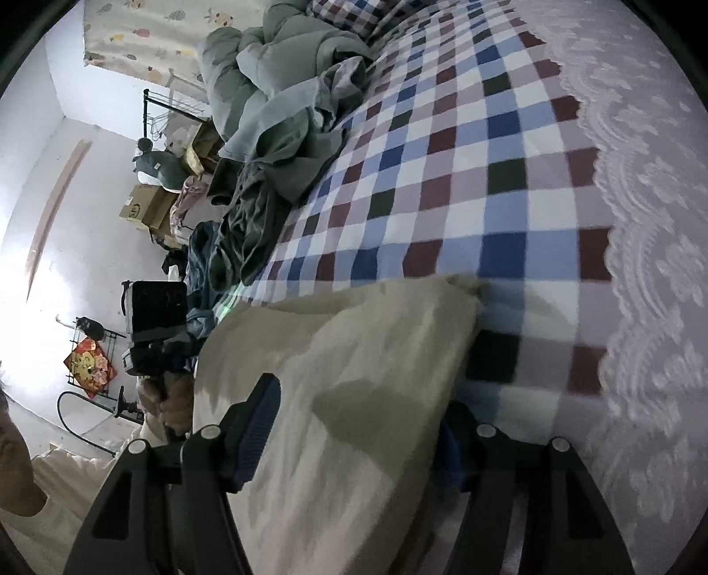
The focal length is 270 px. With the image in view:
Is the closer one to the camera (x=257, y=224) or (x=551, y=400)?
(x=551, y=400)

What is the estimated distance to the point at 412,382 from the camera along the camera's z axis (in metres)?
0.100

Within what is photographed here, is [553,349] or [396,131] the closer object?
[553,349]

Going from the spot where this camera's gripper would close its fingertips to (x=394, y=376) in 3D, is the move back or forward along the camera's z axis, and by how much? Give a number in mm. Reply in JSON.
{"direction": "back", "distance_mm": 23}

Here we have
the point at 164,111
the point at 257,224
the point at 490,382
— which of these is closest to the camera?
the point at 490,382

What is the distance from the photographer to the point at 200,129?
120.5cm

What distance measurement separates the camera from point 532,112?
0.104 metres

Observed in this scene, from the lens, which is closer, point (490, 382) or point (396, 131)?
point (490, 382)

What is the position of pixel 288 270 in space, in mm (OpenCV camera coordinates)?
(-62, -35, 272)

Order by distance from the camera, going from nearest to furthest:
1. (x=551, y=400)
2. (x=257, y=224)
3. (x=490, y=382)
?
(x=551, y=400)
(x=490, y=382)
(x=257, y=224)

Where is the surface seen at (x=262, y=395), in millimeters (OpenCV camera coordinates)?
(-34, 35, 99)

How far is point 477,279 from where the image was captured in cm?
11.7

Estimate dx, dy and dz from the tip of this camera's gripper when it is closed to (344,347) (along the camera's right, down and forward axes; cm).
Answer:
(-0.4, -1.5, 1.0)

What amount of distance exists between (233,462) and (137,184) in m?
2.259

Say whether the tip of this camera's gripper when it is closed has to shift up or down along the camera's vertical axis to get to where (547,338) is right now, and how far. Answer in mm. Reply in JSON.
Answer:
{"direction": "up", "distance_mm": 24}

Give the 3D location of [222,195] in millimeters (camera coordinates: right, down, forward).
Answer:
(-268, -232, 498)

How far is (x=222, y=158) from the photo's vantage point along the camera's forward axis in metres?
0.489

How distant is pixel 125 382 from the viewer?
170.8 centimetres

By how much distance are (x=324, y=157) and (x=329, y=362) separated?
250 millimetres

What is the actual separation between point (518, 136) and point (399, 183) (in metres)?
0.095

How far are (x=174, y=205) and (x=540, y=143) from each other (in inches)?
67.58

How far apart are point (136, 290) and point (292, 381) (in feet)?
0.786

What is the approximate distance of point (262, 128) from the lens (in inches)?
14.76

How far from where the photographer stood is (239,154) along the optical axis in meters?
0.446

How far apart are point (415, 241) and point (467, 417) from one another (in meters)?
0.106

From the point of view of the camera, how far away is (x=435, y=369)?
0.319 ft

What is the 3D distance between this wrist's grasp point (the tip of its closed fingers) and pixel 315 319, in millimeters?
65
